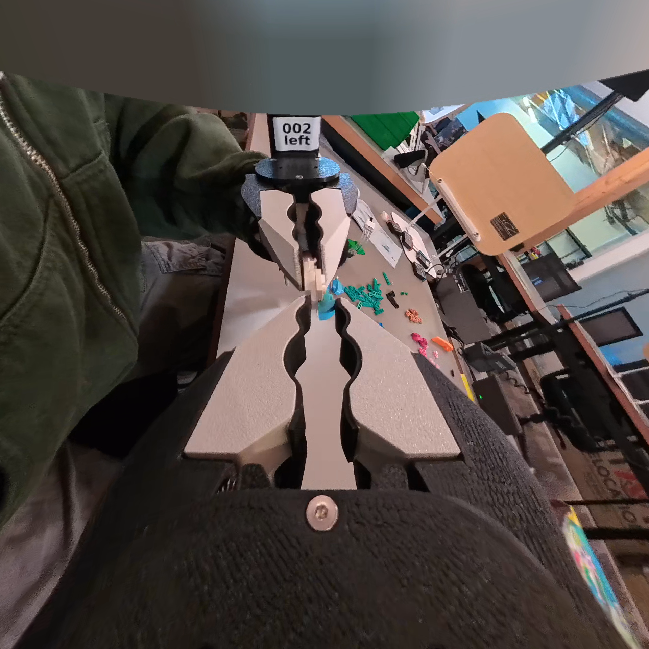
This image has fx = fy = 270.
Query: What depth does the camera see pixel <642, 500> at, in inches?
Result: 67 in.
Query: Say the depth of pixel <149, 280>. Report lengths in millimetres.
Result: 359 mm.
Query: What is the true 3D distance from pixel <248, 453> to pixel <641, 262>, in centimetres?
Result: 463 cm.
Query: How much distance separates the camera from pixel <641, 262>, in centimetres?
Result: 300 cm.
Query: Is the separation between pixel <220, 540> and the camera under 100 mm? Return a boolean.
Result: True
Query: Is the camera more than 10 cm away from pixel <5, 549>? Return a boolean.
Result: True
